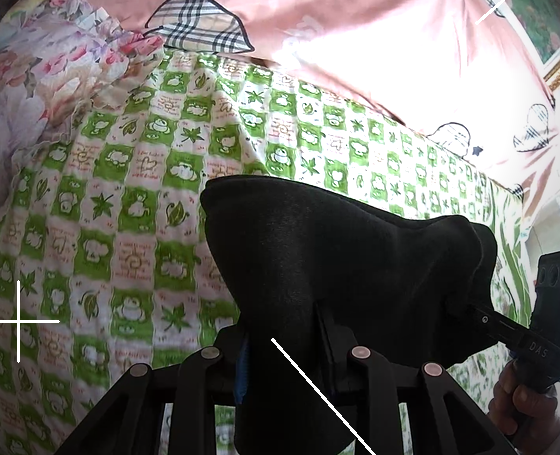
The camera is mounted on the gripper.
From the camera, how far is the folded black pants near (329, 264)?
It's 0.122 meters away.

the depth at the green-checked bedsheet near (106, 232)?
Its depth is about 0.181 meters.

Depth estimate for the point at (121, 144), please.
0.209 meters.

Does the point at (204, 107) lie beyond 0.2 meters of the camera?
yes

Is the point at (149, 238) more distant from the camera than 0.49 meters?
no

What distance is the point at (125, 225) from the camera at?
I'd say 0.191 meters.

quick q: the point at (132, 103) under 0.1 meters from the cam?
no

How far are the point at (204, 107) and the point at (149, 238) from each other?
Looks like 0.174 meters.

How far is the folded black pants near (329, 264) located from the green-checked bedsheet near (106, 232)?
Estimated: 0.194 meters.

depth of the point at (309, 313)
I'd say 0.106 meters.

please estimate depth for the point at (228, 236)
Its depth is about 0.111 meters.

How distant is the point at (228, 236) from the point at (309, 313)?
0.051 meters

